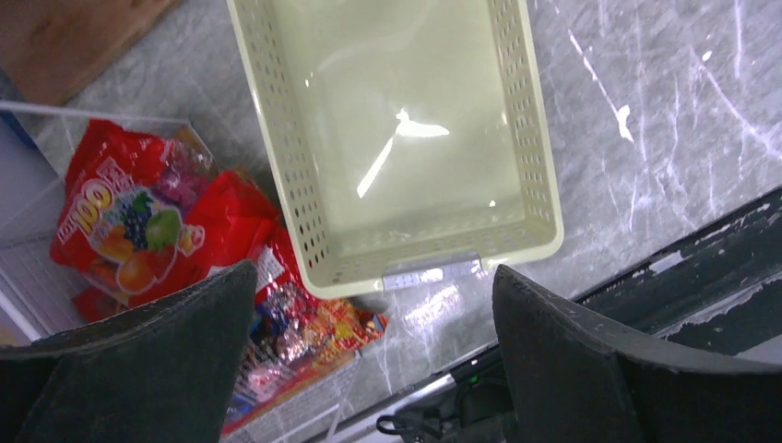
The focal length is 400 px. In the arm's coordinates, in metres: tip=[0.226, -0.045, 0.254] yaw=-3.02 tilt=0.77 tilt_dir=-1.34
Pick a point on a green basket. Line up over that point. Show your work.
Green basket: pixel (415, 138)
Spot straight below the gripper: (411, 210)
Offset right in the image ~ 0.003 m
Offset up in the image ~ 0.069 m
Image right, in the arm's axes = (cos(yaw), sin(yaw)) = (cos(-3.02), sin(-3.02)) = (-0.993, -0.121)
Image up, in the arm's axes = (-sin(yaw), cos(yaw)) = (0.121, -0.993)
Move = offset right * image right + offset up * image up = 0.003 * (-0.993, -0.121) + 0.069 * (0.121, -0.993) = (0.005, -0.069) m
New position = tip + move = (0.226, -0.045) + (0.005, -0.069) = (0.231, -0.114) m
Length of the move = sqrt(0.005**2 + (-0.069)**2) = 0.069 m
Lined up before the move (within 0.02 m)? 0.069 >= 0.02, so no
